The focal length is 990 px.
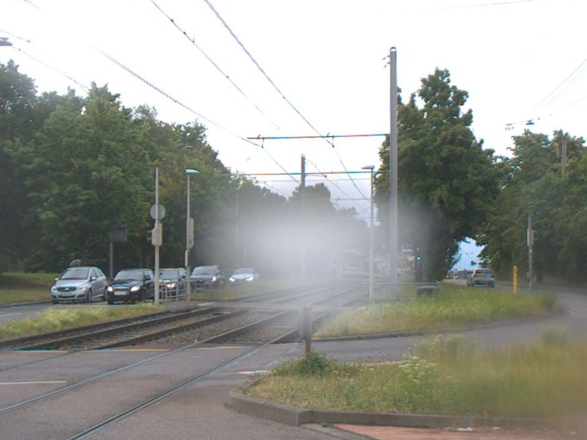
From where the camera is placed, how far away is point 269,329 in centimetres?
2862

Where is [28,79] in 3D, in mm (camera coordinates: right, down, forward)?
(-15698, -7937, 58048)

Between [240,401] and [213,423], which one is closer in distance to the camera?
[213,423]

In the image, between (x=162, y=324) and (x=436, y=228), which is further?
(x=436, y=228)

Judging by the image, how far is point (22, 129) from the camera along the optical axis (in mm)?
55944

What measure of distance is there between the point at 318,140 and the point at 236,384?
33.1 metres

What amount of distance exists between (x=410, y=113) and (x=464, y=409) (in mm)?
45007

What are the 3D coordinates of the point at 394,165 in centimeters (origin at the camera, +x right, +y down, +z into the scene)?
(456, -234, 4532)

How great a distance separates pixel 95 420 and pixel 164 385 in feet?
10.0

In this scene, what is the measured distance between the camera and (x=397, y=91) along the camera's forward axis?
5640 cm

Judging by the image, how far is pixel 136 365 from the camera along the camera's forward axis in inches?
646

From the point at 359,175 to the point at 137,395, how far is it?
3387 cm

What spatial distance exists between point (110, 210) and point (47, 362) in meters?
42.3

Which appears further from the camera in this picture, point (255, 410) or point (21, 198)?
point (21, 198)

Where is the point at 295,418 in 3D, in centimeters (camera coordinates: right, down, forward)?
(2, 184, 954)

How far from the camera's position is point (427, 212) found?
5452 cm

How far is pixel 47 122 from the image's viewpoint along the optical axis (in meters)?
54.9

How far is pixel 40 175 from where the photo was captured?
58929 mm

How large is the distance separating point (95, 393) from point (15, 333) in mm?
10327

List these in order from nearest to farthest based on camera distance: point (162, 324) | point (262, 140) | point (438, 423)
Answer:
point (438, 423) → point (162, 324) → point (262, 140)

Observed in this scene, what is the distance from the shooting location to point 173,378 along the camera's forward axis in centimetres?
1418

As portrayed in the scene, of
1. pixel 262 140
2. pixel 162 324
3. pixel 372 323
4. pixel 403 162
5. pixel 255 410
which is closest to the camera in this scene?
pixel 255 410

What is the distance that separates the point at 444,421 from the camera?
9263 millimetres
